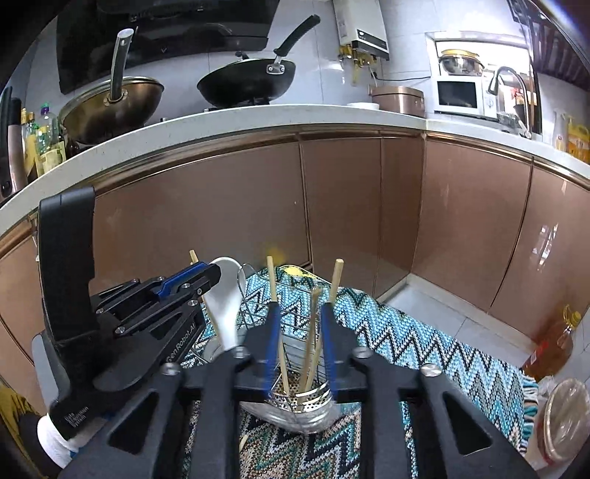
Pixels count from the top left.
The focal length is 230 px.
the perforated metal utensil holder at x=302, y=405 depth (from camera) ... 152 millimeters.
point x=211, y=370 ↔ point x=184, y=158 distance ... 356 millimeters.
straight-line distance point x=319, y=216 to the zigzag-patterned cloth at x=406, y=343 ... 355 millimeters.
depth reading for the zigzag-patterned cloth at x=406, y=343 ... 296 millimeters.
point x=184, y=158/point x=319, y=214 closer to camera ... Point x=184, y=158.
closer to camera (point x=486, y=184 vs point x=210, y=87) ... Point x=210, y=87.
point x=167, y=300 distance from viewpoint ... 132 millimeters.
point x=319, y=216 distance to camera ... 548 millimeters.
